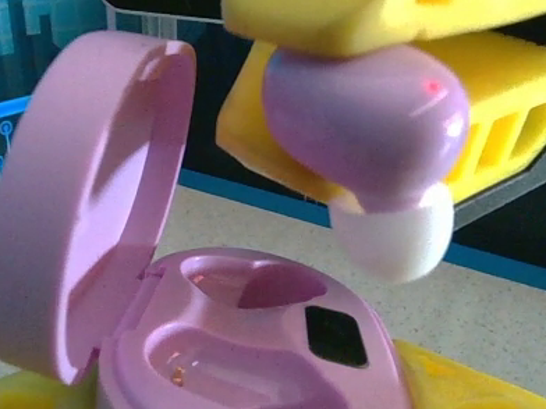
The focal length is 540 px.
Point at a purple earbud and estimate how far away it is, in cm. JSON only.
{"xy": [376, 121], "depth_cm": 4.7}
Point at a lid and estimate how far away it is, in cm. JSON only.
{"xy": [91, 167], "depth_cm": 5.1}
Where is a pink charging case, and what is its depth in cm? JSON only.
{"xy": [252, 393], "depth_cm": 6.4}
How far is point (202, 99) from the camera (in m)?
0.827
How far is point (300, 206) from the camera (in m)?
0.773
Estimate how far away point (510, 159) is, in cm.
8.5
